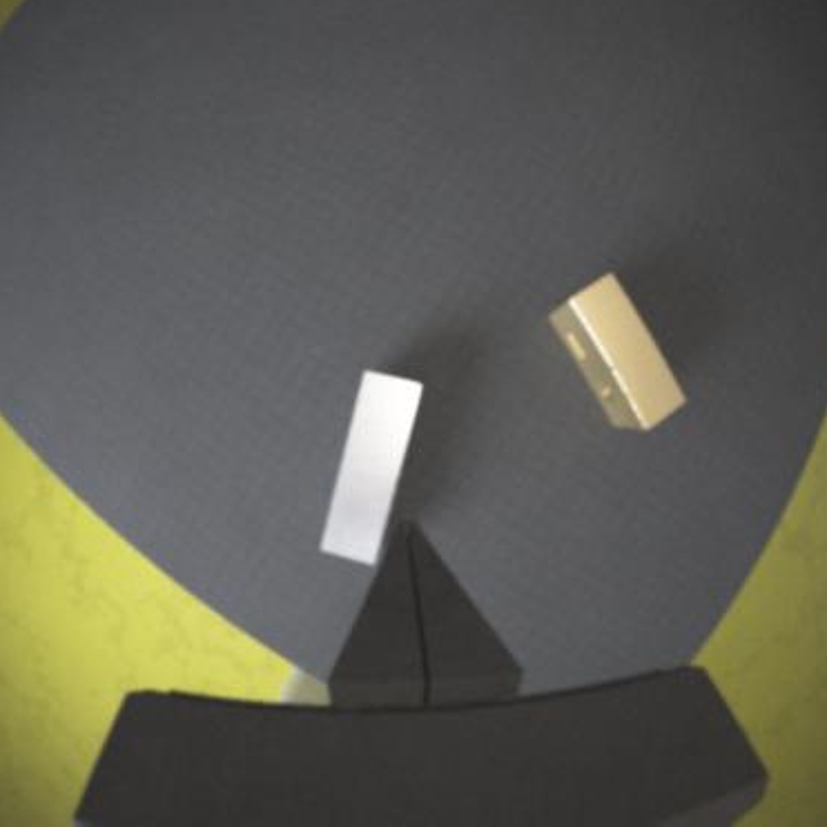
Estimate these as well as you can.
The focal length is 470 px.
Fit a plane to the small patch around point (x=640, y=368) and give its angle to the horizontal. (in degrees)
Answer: 0 degrees
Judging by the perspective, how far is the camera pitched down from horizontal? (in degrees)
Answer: 88 degrees
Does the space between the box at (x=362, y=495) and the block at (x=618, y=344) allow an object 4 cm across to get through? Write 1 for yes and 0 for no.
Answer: 1
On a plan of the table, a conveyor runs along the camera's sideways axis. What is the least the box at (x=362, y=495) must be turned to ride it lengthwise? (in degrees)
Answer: 76 degrees
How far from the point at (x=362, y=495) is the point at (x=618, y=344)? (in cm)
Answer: 13 cm
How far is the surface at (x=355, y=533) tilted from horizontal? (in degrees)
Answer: 0 degrees
